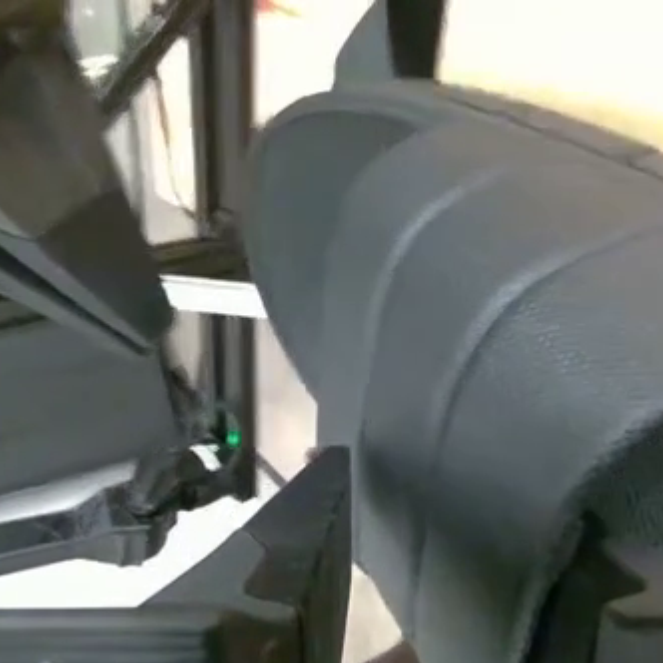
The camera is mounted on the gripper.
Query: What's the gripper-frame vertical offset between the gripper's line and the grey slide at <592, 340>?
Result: 1.2 inches up
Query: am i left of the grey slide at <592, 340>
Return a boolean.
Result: True
